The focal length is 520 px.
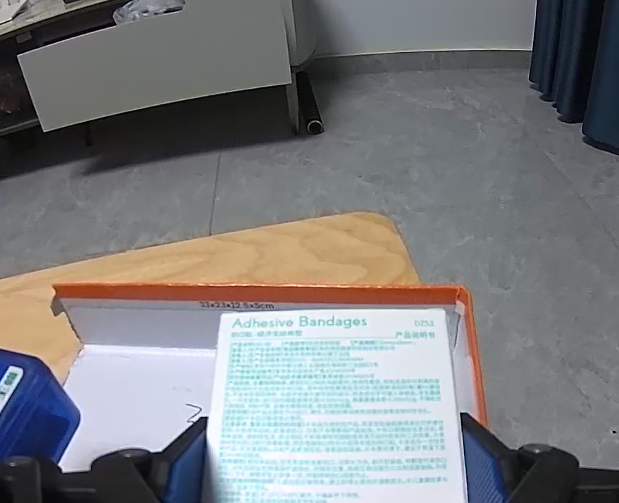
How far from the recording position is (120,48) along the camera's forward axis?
1.04 m

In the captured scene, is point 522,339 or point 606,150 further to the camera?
point 606,150

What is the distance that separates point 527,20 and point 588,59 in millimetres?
400

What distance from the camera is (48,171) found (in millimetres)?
1367

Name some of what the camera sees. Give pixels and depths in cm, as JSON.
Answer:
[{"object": "orange-rimmed white box", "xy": [471, 363], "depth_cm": 21.7}]

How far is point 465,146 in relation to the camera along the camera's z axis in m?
1.24

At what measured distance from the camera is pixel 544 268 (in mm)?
877

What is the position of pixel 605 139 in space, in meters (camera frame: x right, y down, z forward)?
(0.752, -0.305, 1.177)

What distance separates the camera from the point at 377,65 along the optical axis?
63.16 inches

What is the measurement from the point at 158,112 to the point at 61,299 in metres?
1.38

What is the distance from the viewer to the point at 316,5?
1.48 meters

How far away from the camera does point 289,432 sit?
0.395ft

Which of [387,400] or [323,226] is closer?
[387,400]

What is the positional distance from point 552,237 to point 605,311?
0.21 meters

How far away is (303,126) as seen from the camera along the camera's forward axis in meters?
1.36

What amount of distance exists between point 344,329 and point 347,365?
0.01 m

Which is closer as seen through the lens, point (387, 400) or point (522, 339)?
point (387, 400)

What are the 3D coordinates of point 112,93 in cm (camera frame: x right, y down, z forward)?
(-44.9, -36.7, 110.4)
